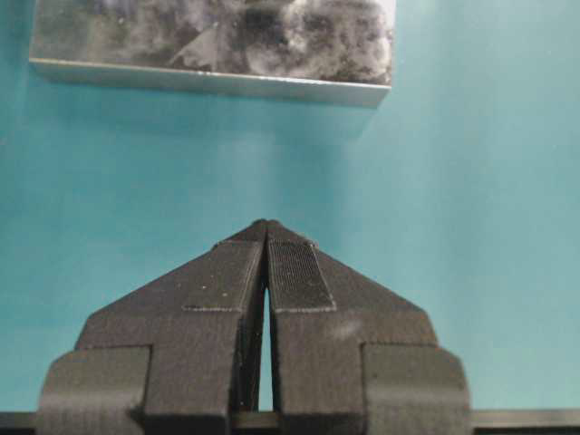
**Question:** Which one is deeper in the image, pixel [23, 408] or pixel [69, 360]?
Options: pixel [69, 360] | pixel [23, 408]
**Answer:** pixel [23, 408]

**Question:** Could you estimate how far pixel [400, 43] is from the camera?
Options: 47.5 centimeters | 25.5 centimeters | 164.0 centimeters | 88.2 centimeters
**Answer:** 25.5 centimeters

**Question:** How far away does pixel [43, 192] sit from the point where this was shot?
Options: 24.0 centimeters | 12.7 centimeters
**Answer:** 24.0 centimeters

**Question:** i need the depth for pixel [46, 362]
Options: 14.7 centimeters | 9.4 centimeters | 23.1 centimeters | 36.3 centimeters
**Answer:** 23.1 centimeters

**Question:** Depth of the plate seen at [208, 44] from the viewer?
Options: 12.4 centimeters | 42.7 centimeters | 23.0 centimeters
**Answer:** 23.0 centimeters

**Question:** What's the distance from my viewpoint to pixel [14, 199]?
Options: 10.9 centimeters | 23.9 centimeters
**Answer:** 23.9 centimeters

**Question:** Checking: how far is pixel [89, 21] from my camera right now?
Options: 23.0 centimeters | 197.9 centimeters | 47.1 centimeters | 96.5 centimeters
**Answer:** 23.0 centimeters

